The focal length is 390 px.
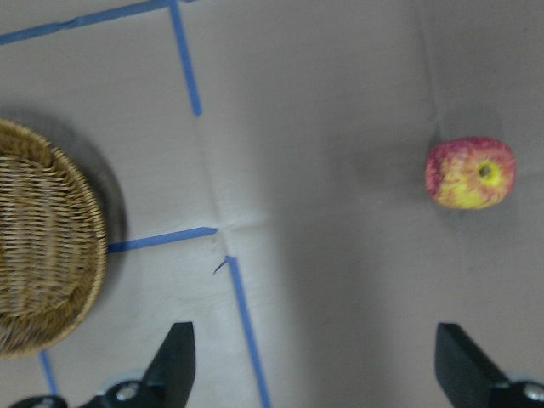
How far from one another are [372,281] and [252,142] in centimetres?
21.0

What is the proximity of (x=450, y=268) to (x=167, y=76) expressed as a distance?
0.384 m

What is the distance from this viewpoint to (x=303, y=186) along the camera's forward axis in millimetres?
444

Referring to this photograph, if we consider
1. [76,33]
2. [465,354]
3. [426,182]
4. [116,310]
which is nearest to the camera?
[465,354]

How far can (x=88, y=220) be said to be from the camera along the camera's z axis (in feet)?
1.446

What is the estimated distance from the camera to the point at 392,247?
1.462 ft

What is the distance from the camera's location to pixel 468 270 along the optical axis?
0.443 meters

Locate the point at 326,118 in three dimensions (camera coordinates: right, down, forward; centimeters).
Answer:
(5.6, -9.3, 43.4)

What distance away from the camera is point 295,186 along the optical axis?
0.445 m

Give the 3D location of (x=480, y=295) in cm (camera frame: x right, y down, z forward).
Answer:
(23.3, 10.5, 44.6)

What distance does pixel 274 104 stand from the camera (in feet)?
1.429

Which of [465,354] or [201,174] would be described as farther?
[201,174]

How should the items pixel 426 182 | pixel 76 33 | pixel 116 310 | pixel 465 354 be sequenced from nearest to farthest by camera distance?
pixel 465 354 → pixel 426 182 → pixel 76 33 → pixel 116 310

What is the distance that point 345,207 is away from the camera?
444 millimetres

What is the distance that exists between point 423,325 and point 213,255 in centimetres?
25.7

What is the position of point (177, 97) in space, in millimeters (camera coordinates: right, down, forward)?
(-111, -119, 441)

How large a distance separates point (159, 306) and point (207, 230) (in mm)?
111

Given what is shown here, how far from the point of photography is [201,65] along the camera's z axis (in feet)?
1.427

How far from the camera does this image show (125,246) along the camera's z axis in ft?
1.536

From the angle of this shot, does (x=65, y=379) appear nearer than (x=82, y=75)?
No

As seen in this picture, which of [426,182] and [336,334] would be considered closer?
[426,182]

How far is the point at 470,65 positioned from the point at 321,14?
16.7cm

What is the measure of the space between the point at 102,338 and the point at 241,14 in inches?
16.32
